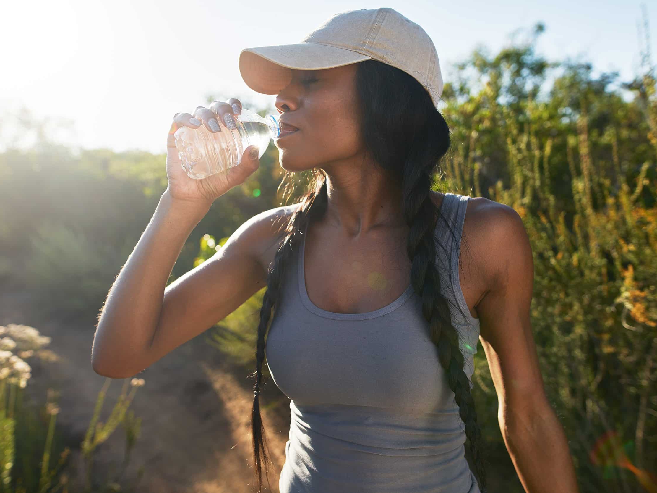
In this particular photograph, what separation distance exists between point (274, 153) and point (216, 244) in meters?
2.31

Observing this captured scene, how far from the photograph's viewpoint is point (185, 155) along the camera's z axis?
1525mm

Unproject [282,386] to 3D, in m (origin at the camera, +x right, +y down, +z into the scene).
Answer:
(-0.13, 0.39, 1.36)

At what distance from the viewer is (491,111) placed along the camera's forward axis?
11.4 ft

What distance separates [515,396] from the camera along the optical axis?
1321mm

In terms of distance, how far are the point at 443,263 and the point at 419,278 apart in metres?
0.10

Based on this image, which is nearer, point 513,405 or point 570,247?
point 513,405

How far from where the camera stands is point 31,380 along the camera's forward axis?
4821 mm

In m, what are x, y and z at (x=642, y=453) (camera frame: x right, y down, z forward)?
(1.70, 1.12, 2.65)

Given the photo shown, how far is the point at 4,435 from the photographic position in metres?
2.40

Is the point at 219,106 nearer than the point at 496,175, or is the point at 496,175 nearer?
the point at 219,106

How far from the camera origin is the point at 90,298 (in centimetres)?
735

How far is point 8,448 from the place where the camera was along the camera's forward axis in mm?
2429

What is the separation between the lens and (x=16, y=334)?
11.1ft

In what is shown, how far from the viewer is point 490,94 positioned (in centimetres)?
308

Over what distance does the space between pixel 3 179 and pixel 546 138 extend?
11.0m

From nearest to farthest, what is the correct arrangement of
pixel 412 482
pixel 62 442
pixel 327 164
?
1. pixel 412 482
2. pixel 327 164
3. pixel 62 442

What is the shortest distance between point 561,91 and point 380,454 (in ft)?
21.9

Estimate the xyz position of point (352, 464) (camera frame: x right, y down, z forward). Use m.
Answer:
(0.06, 0.57, 1.27)

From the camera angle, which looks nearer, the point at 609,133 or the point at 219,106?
the point at 219,106

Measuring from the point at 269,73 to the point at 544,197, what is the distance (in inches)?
76.8

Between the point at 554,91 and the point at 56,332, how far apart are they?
811 cm

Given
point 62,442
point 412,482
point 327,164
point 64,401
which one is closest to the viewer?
point 412,482
